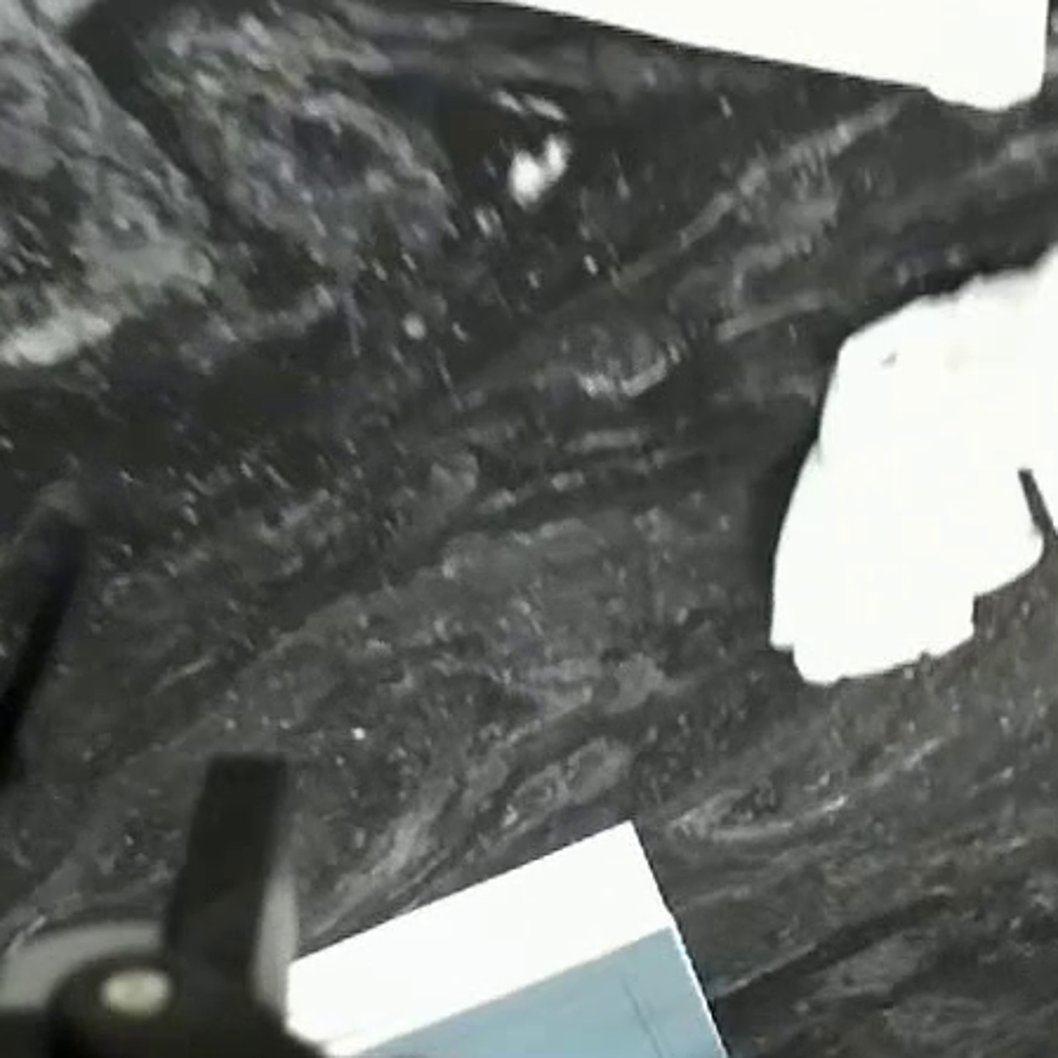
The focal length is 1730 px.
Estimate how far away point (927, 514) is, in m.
0.314
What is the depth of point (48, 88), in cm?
24.6
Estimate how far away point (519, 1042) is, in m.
0.469
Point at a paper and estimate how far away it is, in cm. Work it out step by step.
Position in the image: (969, 441)
Edge pixels: (940, 296), (1041, 557)
Size in pixels = √((1041 - 940)² + (557 - 296)²) = 280 px
Actual size ≈ 5.3 cm
Depth = focal length · actual size / size in pixels = 1730 · 5.3 / 280 = 32.7 cm
